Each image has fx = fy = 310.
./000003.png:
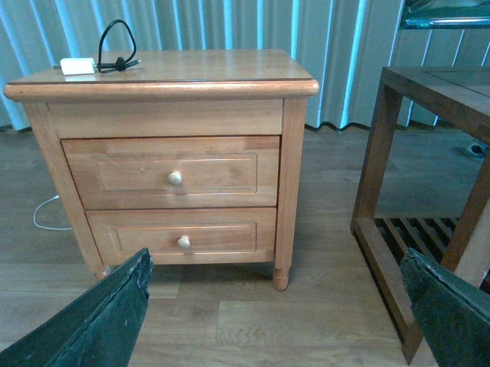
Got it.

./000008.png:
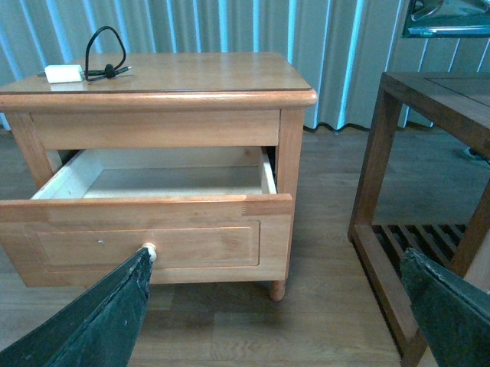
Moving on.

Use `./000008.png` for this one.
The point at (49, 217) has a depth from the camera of 369 millimetres.
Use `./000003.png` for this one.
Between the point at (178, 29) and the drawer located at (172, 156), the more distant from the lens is the point at (178, 29).
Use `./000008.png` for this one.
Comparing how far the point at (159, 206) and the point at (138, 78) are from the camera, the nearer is the point at (159, 206).
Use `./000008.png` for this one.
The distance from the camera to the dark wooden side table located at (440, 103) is 471 millimetres.
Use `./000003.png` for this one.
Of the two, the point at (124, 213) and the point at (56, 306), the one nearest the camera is the point at (124, 213).
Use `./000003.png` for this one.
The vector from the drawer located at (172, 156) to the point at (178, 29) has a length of 1097 millimetres.
